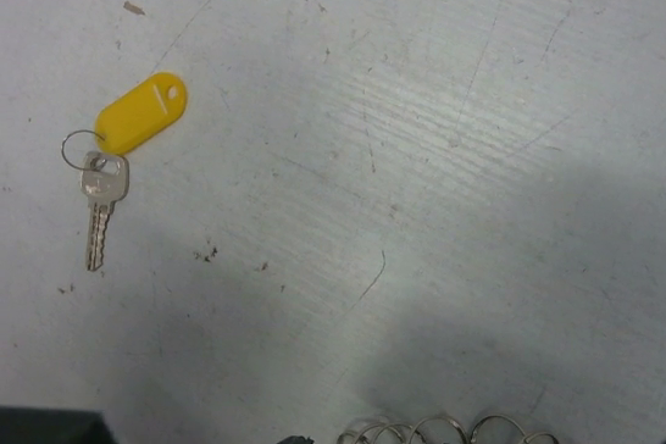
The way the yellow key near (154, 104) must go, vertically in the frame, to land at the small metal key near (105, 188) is down.
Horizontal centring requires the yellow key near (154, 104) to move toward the right.
